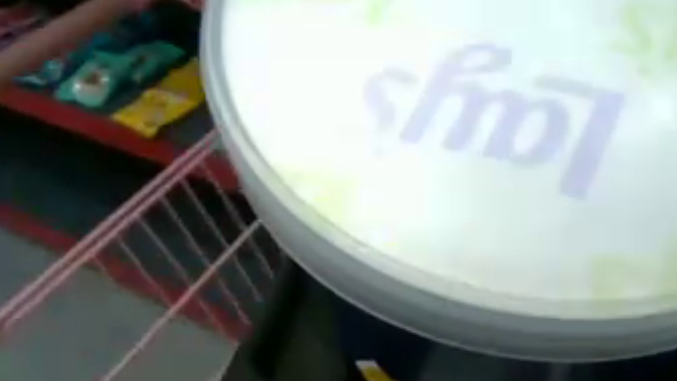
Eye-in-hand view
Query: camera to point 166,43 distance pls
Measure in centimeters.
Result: approx. 129.1cm
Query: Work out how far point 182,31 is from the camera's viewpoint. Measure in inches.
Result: approx. 51.0in
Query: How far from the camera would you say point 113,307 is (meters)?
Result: approx. 1.583m
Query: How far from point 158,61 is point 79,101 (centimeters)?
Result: approx. 15.1cm
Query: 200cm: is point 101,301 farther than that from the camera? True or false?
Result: false
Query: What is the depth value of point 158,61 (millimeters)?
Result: approx. 1250mm
